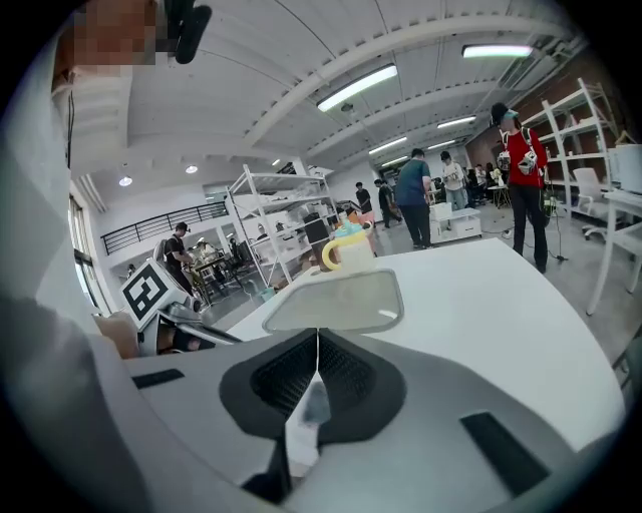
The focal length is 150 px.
The spot at pixel (x=379, y=353) — depth? Use feet.
0.2

Estimate the distance from the camera to the spot at pixel (x=251, y=151). Use feet.
8.0

Tell me how far into the scene the spot at pixel (x=233, y=125) sits, measured from the camera. Use feet.
6.0

the spot at pixel (x=277, y=372) or the spot at pixel (x=313, y=238) nearer to camera
spot at pixel (x=277, y=372)

Tell me the distance from the camera to the spot at pixel (x=241, y=283). Use feet.
10.6

How far does the spot at pixel (x=321, y=196) lie from the point of view of this shot? Use feet.
9.4

how far is the spot at pixel (x=233, y=125) from the spot at pixel (x=241, y=283) in real life
Use feet.
10.2

What is the Euclidean distance between the spot at pixel (x=313, y=238) and the spot at pixel (x=379, y=353)? Use feet.
1.9

